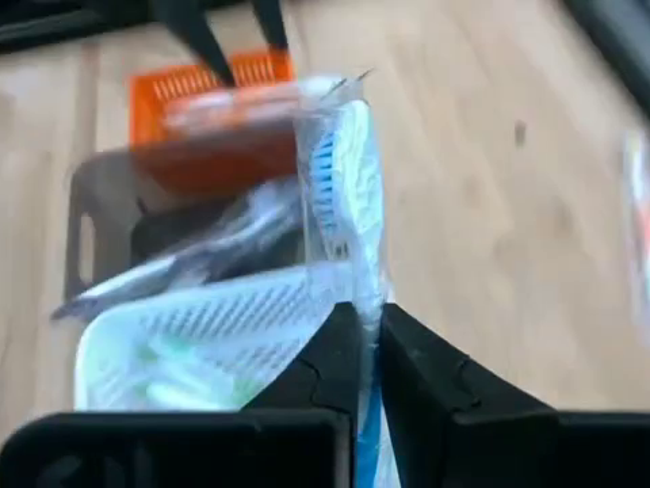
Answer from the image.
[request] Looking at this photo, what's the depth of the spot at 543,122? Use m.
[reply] 0.422 m
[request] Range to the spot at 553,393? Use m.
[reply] 0.313 m
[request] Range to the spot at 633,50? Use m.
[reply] 0.431 m
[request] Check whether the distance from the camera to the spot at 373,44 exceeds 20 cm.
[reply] yep
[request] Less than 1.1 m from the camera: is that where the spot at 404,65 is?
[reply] yep
